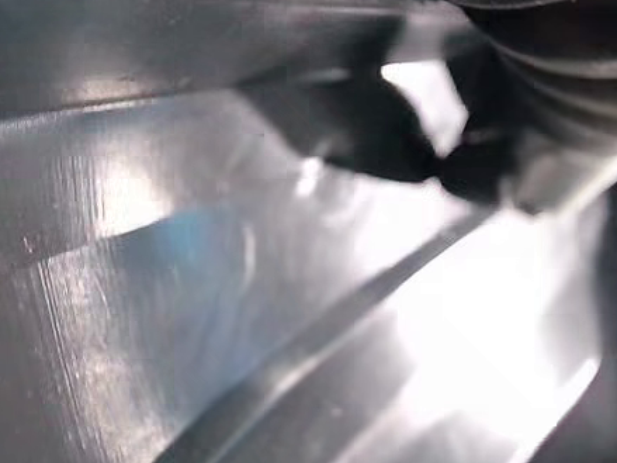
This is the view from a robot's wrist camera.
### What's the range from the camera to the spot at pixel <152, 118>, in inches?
About 3.2 in.

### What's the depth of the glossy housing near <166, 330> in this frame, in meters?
About 0.084 m.

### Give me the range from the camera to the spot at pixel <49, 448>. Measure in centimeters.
About 7.1 cm.

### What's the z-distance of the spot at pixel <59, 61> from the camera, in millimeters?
About 58 mm.

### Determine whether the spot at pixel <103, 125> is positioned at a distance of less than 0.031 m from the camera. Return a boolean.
False

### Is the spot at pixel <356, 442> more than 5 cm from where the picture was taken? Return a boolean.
True

